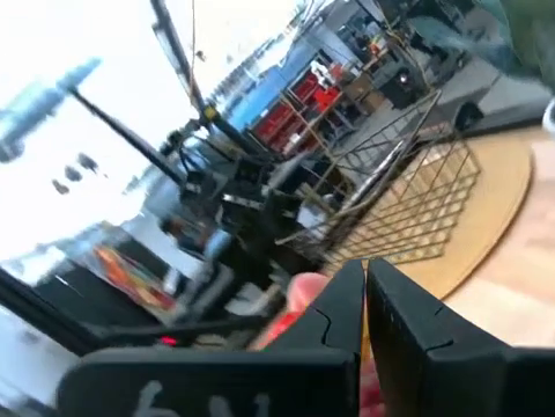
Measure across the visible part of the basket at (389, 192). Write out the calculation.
Physical size ≈ 34.1 cm
Edge pixels: (277, 243), (475, 157)
Size in pixels = √((475 − 277)² + (243 − 157)²) = 216 px
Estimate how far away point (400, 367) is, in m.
0.067
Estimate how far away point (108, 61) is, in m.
3.889
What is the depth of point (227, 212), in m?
0.599
